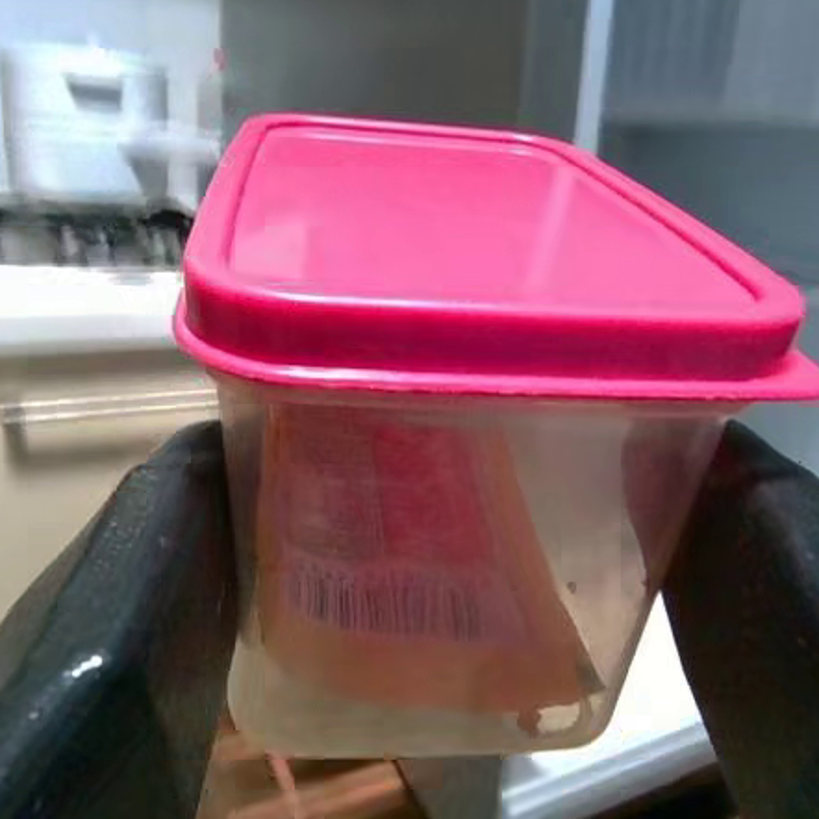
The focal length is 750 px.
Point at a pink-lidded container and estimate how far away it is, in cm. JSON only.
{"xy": [480, 354], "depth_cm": 6.5}
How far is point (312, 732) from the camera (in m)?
0.102
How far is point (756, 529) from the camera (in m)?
0.072
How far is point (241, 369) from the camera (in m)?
0.064
